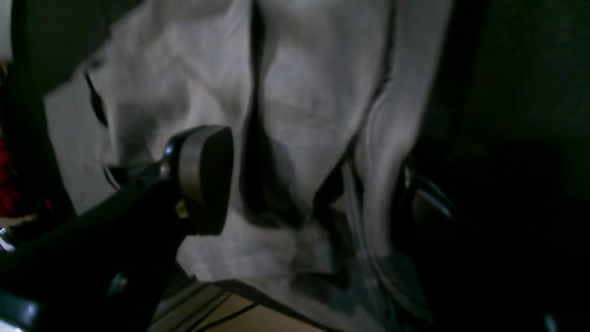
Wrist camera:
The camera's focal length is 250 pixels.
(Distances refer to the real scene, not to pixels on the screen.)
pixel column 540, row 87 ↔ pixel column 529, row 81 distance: 3 millimeters.
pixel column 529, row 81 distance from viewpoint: 64 millimeters.
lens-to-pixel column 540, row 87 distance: 64 millimeters.
